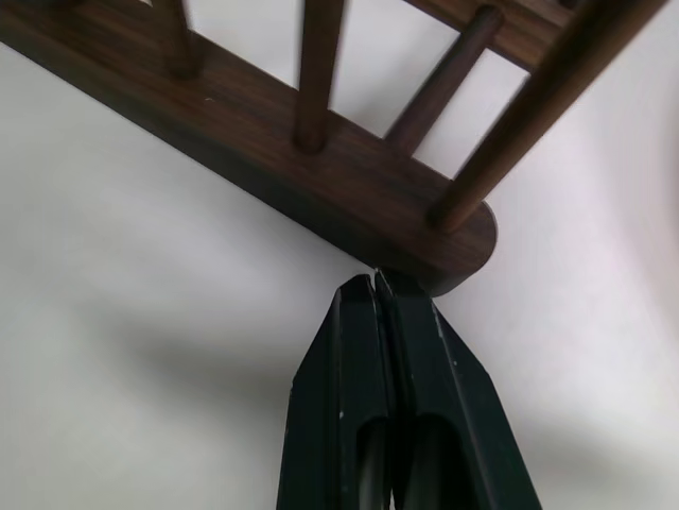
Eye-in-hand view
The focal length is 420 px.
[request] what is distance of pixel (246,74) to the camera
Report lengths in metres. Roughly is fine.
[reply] Roughly 0.11 metres from the viewpoint.
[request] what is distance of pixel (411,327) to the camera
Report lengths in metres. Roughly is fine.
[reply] Roughly 0.07 metres from the viewpoint.
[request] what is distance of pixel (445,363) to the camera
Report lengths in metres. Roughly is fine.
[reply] Roughly 0.06 metres from the viewpoint.
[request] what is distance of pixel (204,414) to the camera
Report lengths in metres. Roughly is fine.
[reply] Roughly 0.10 metres from the viewpoint.
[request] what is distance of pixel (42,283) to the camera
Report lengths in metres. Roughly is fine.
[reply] Roughly 0.11 metres from the viewpoint.
